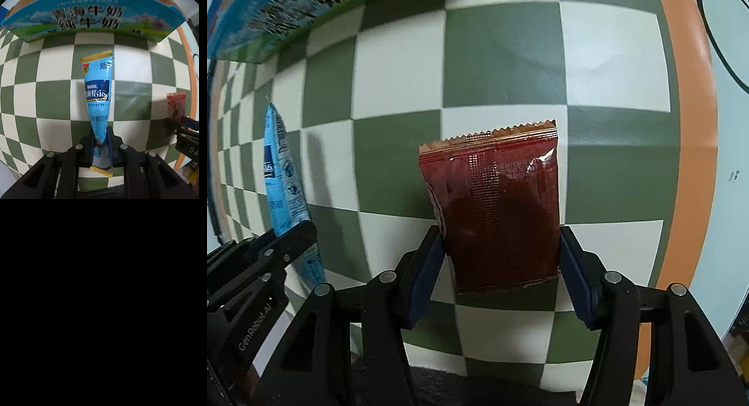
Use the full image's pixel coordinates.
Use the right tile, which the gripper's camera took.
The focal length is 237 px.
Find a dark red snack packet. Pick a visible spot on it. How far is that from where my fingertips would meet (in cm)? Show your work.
Where the fingertips would meet: pixel (501, 235), depth: about 12.9 cm
Dark red snack packet: pixel (497, 208), depth: about 10.2 cm
Ahead = object depth - fingertip depth = 10.2 - 12.9 = -2.7 cm
Right of the fingertips: about -0.2 cm
Down from the fingertips: about -2.0 cm
Distance = sqrt(ahead^2 + right^2 + down^2) = sqrt((-2.7)^2 + (-0.2)^2 + (-2.0)^2) = 3.4 cm
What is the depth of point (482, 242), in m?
0.10
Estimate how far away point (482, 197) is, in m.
0.10
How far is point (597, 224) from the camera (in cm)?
13.6
